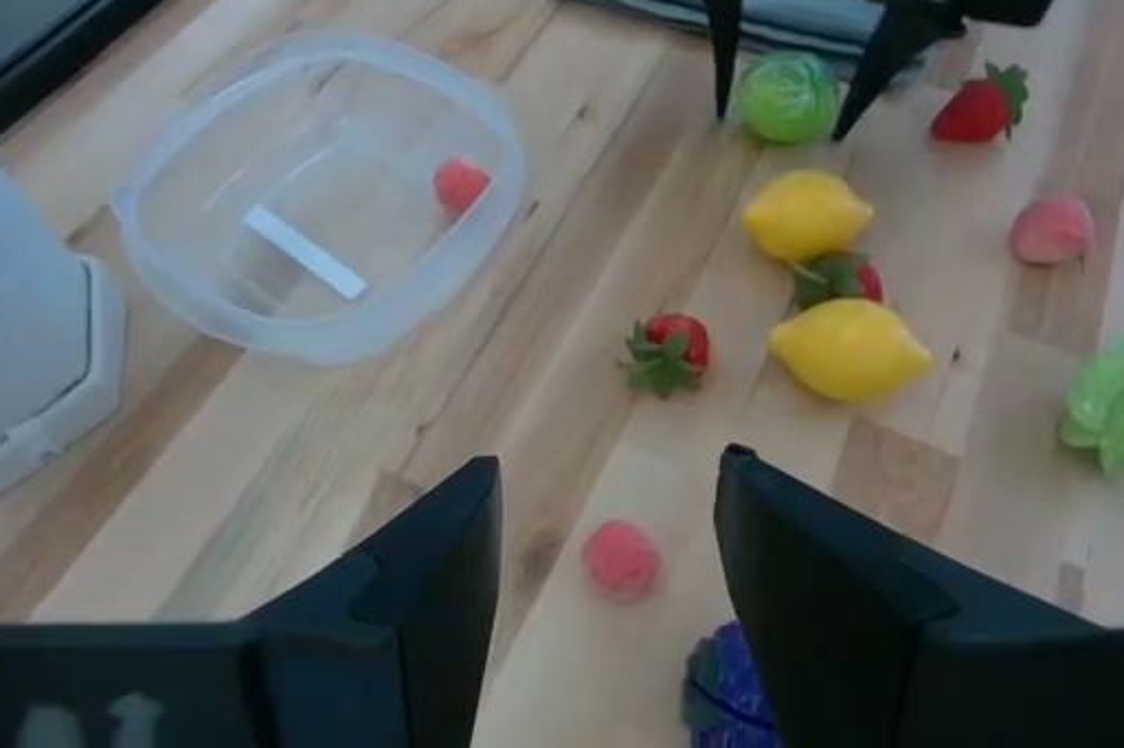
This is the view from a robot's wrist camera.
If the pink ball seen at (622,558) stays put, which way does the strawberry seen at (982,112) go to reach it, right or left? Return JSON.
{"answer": "left"}

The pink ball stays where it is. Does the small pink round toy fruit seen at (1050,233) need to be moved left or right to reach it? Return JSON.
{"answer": "left"}

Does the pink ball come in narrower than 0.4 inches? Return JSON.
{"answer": false}

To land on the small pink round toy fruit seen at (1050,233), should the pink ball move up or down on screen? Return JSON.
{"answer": "up"}

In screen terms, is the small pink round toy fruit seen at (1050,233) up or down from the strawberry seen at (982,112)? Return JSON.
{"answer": "down"}

